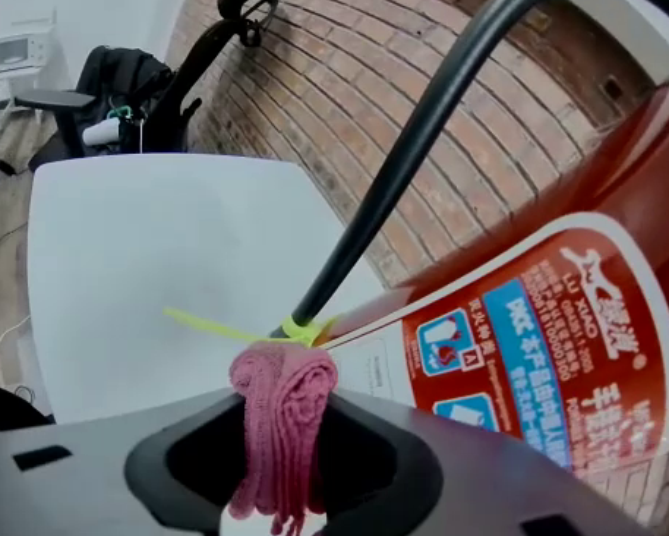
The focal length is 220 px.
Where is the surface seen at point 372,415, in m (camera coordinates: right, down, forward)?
(0.015, 0.051, 0.071)

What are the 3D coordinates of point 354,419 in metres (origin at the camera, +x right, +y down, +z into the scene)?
(0.009, 0.052, 0.068)

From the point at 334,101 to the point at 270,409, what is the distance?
0.65m

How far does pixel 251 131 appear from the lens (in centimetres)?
69.7

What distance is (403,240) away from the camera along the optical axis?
1.630 ft

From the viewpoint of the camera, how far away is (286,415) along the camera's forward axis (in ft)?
0.23

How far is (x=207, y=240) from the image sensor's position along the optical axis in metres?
0.29

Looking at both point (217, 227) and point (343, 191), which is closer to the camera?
point (217, 227)

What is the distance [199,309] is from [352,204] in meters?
0.43

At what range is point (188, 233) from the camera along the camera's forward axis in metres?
0.28

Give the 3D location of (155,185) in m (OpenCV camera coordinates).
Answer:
(-0.278, -0.140, 0.272)

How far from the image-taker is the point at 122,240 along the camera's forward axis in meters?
0.20

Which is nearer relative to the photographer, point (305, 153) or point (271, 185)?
point (271, 185)

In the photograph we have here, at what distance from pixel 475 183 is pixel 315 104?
44.1 cm

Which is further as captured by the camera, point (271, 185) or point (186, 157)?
point (271, 185)

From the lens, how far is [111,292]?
6.80 inches

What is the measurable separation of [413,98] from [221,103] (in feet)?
2.69

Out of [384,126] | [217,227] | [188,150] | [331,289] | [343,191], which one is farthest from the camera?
[188,150]

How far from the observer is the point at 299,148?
60.0cm

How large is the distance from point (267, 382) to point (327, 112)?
0.64m

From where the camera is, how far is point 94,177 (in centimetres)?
20.1

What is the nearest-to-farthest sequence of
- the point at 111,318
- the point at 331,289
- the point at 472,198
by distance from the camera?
the point at 331,289 → the point at 111,318 → the point at 472,198

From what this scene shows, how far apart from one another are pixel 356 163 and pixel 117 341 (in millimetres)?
563
